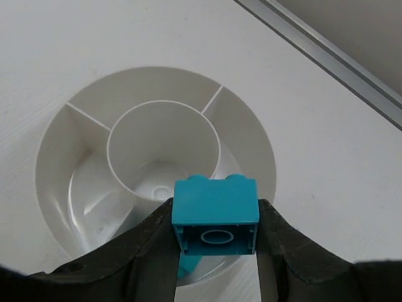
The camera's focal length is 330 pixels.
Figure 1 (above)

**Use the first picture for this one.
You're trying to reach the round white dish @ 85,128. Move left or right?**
To reach the round white dish @ 85,128, the hand has to go left.

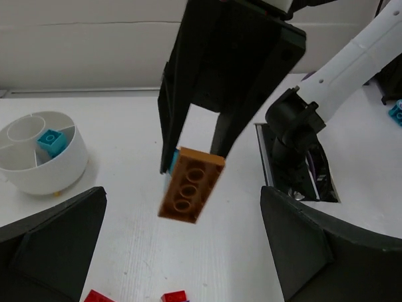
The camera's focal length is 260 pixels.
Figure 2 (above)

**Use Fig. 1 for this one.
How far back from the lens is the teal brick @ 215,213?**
The teal brick @ 215,213 appears at a camera distance of 12.0 cm.

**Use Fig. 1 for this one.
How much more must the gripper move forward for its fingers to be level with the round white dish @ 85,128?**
Depth-wise, along the approach, the round white dish @ 85,128 lies in front of the fingers by 8.5 cm.

